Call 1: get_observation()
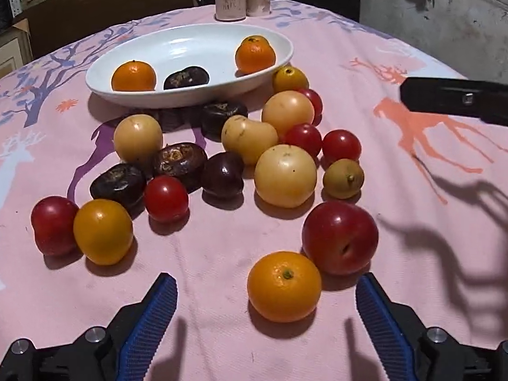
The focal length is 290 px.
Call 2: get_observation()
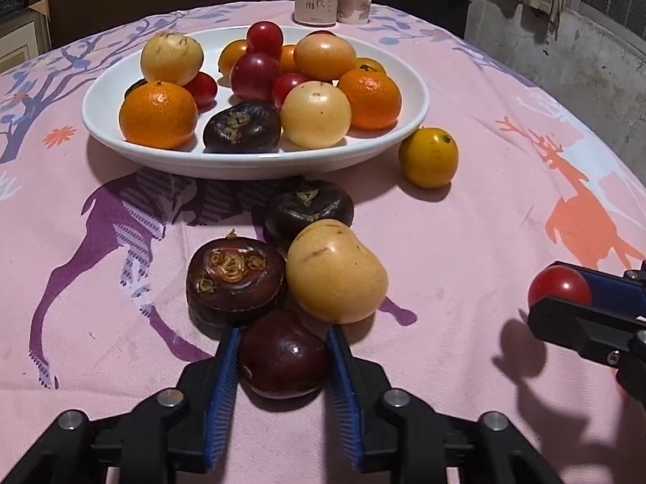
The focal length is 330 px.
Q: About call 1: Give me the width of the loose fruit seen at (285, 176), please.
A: 40 mm, roughly.
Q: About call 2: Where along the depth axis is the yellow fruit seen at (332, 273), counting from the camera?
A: About 111 mm from the camera.
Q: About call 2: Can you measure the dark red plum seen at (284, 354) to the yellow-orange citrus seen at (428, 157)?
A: Roughly 131 mm in a straight line.
